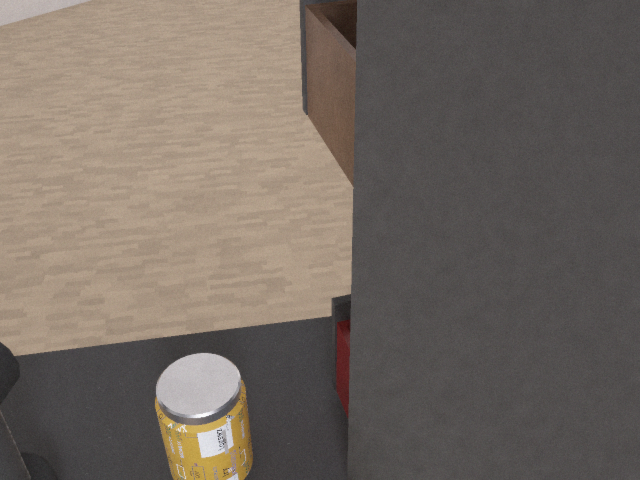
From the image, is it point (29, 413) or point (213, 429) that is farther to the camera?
point (29, 413)

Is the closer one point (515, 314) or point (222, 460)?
point (515, 314)

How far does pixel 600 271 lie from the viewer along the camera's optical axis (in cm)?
23.3

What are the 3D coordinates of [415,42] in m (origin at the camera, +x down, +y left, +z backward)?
(-0.099, -0.048, -0.344)

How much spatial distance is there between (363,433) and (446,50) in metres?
0.390

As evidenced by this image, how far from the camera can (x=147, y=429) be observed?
0.777 meters

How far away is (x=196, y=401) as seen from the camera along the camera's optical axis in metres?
0.645

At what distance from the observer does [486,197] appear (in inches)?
11.88

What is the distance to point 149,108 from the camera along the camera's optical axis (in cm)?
291.5

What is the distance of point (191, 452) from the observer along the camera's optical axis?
659 millimetres

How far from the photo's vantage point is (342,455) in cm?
74.7

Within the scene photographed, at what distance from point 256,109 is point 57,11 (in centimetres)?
178.6

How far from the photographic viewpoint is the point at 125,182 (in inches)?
96.17

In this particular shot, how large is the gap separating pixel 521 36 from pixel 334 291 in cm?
172.2

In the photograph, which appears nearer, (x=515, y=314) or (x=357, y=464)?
(x=515, y=314)

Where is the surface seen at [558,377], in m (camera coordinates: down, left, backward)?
(0.055, -0.095, -0.272)

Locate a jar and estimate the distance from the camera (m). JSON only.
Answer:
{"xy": [204, 419], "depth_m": 0.636}

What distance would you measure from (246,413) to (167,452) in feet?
0.295
